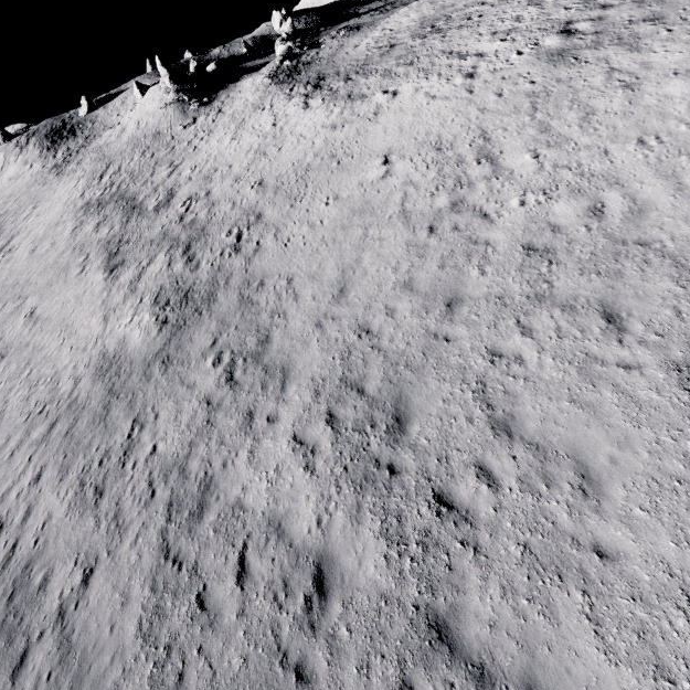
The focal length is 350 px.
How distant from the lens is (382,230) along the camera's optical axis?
14.5 m

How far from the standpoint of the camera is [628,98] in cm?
1319

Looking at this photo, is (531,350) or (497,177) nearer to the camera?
(531,350)

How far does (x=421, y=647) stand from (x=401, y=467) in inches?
128

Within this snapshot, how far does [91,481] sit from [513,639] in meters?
12.4

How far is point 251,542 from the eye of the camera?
840cm

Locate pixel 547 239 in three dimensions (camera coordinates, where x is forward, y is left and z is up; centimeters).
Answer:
(1114, -638, 334)

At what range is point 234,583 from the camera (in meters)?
7.89

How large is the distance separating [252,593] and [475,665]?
456 centimetres

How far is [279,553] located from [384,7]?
9217cm

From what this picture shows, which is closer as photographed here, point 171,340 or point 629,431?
point 629,431

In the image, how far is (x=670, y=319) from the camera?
324 inches

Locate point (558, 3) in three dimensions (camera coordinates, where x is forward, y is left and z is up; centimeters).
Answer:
(1985, -1192, 1906)

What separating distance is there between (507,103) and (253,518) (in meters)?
19.9

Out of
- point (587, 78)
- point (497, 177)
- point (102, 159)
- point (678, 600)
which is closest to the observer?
point (678, 600)

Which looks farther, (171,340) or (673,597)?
(171,340)

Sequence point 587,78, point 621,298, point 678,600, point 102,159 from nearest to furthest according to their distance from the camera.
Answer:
point 678,600 → point 621,298 → point 587,78 → point 102,159

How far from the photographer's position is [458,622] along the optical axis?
20.3 ft

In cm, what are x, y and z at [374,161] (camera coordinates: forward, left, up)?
(1806, -153, 932)

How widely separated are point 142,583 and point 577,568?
956 centimetres

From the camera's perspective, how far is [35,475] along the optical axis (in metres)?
12.6

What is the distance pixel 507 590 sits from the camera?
20.4 ft

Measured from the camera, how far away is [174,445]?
37.0ft
